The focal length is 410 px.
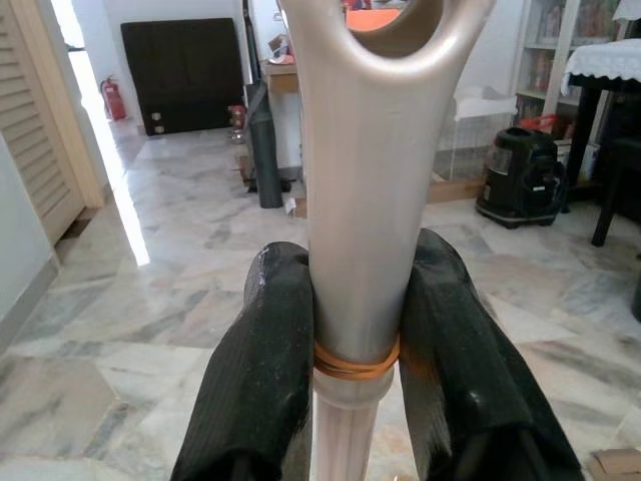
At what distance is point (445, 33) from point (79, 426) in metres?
1.261

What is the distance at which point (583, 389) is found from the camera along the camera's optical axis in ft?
3.482

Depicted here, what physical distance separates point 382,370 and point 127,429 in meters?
1.137

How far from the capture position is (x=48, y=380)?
3.816 feet

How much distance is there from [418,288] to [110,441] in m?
1.156

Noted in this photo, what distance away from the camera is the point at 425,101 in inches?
2.40

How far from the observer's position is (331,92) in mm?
60

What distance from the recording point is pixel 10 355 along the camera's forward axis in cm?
126.3

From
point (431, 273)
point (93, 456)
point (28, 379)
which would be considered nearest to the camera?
point (431, 273)

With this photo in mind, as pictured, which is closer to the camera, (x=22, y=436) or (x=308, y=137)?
(x=308, y=137)

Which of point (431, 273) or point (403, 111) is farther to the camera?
point (431, 273)

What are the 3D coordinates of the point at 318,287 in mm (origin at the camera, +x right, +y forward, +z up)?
(-1, 81, -10)

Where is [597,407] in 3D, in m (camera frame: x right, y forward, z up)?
(0.676, 1.015, -0.421)

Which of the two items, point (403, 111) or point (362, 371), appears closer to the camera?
point (403, 111)

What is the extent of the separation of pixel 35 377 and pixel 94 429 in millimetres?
316

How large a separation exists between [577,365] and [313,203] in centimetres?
132.2

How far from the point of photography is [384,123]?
61mm

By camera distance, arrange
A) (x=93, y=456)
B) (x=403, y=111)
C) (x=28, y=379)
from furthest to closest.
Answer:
(x=28, y=379) → (x=93, y=456) → (x=403, y=111)

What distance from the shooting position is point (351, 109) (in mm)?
61

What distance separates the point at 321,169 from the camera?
6.7cm

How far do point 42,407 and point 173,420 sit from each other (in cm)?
37.0

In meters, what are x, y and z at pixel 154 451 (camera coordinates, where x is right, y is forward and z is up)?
(-0.403, 0.956, -0.502)

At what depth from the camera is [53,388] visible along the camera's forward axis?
44.70 inches
